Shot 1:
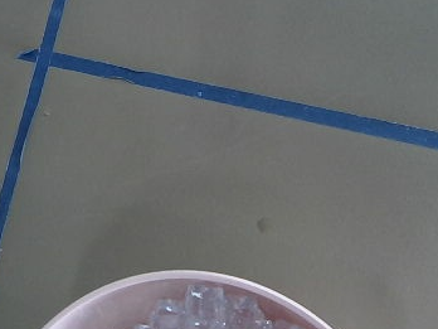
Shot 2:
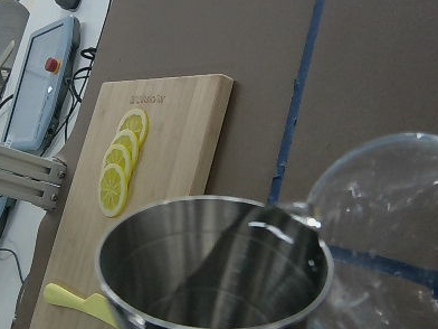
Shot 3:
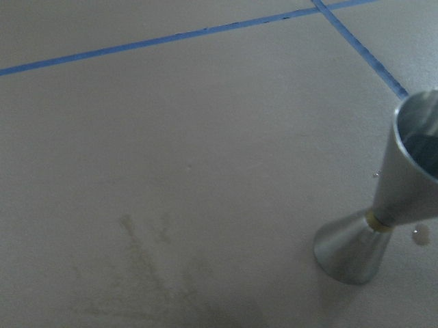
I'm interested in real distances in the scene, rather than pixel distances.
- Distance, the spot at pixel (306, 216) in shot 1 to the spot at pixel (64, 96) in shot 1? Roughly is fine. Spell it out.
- Eighteen centimetres.
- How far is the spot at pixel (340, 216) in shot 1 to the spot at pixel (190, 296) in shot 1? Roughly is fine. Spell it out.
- Ten centimetres.
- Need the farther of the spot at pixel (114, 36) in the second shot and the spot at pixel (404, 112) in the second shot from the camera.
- The spot at pixel (114, 36) in the second shot.
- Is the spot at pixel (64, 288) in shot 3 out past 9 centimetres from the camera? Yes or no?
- Yes.
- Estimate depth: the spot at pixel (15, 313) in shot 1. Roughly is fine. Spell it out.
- Thirty-nine centimetres.
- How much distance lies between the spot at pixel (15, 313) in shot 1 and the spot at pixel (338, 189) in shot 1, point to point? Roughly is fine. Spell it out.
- Twenty-two centimetres.
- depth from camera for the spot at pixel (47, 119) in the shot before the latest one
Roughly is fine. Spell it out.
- One hundred one centimetres.
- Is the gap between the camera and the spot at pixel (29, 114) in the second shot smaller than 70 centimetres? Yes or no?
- No.
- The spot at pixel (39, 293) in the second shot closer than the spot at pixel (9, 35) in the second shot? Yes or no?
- Yes.
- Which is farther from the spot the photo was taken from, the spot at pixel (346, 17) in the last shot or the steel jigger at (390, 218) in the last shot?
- The spot at pixel (346, 17) in the last shot.
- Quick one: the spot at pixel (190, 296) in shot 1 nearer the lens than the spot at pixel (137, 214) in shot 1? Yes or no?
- Yes.
